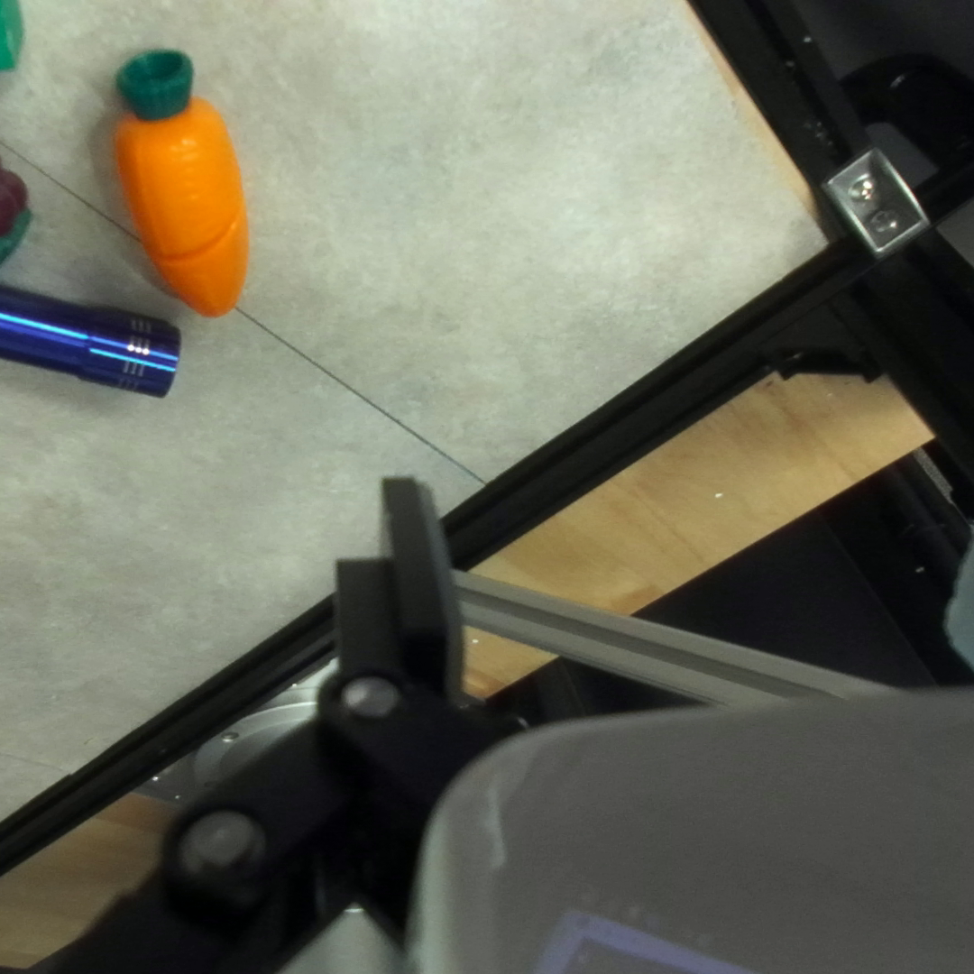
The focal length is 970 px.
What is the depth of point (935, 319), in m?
0.32
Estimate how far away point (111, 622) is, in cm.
45.8
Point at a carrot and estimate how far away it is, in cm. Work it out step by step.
Location: (179, 170)
Opposite edges: (125, 198), (238, 169)
Apparent span = √((238 − 125)² + (198 − 169)²) = 117 px
Physical span ≈ 3.3 cm
Distance = focal length × physical span ÷ apparent span = 970 × 3.3 ÷ 117 = 27.4 cm
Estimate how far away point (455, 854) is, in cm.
7.4
